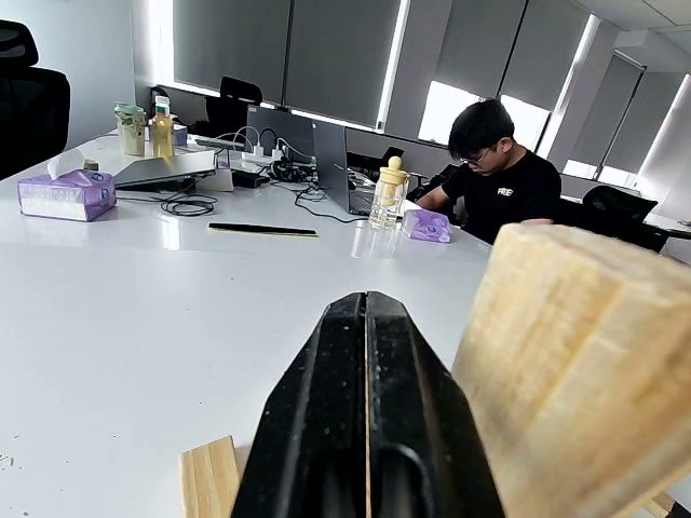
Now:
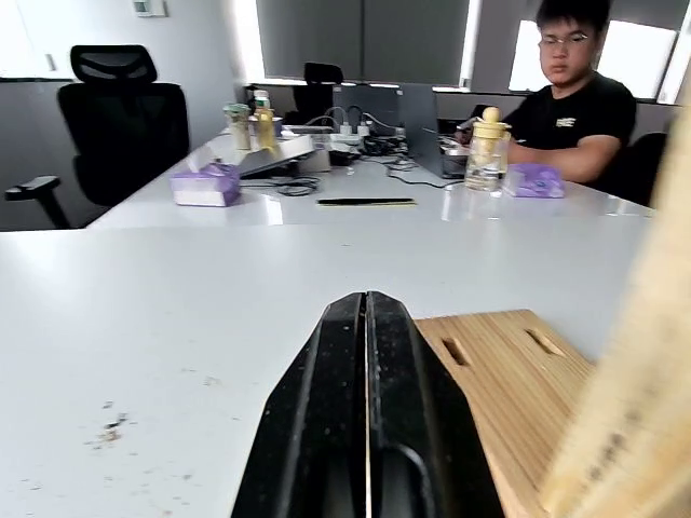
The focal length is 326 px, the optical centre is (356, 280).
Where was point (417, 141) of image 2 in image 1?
[327, 174]
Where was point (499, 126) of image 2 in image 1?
[401, 174]
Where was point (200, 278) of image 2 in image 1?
[26, 315]
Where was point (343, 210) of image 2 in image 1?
[239, 238]
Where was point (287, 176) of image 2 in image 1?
[180, 192]
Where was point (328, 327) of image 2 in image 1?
on the gripper
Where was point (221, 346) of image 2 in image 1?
[32, 413]
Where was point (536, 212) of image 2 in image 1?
[427, 255]
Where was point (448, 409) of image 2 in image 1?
on the gripper
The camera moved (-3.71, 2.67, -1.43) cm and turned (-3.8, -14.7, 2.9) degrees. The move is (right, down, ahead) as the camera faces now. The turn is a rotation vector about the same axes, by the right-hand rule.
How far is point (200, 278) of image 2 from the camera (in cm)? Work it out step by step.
Match in image 1: (26, 315)
Lens distortion: small
With the camera's turn undone = (26, 315) rotated by (3.8, 14.7, -2.9) degrees = (165, 300)
Disparity in x = 165 − 200 = -35 px
Pixels from centre = 165 − 356 = -191 px
Depth = (focal length × move right − pixels from centre × move ahead) ÷ disparity = (326 × (-3.71) − (-191) × (-1.43)) ÷ (-35) = (-1209.46 − 273.13) ÷ (-35) = -1482.59 ÷ (-35) = 42.4 cm
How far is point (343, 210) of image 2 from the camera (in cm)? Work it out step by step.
Match in image 1: (239, 238)
Lens distortion: small
With the camera's turn undone = (239, 238) rotated by (3.8, 14.7, -2.9) degrees = (324, 222)
Disparity in x = 324 − 343 = -19 px
Pixels from centre = 324 − 356 = -32 px
Depth = (focal length × move right − pixels from centre × move ahead) ÷ disparity = (326 × (-3.71) − (-32) × (-1.43)) ÷ (-19) = (-1209.46 − 45.76) ÷ (-19) = -1255.22 ÷ (-19) = 66.1 cm
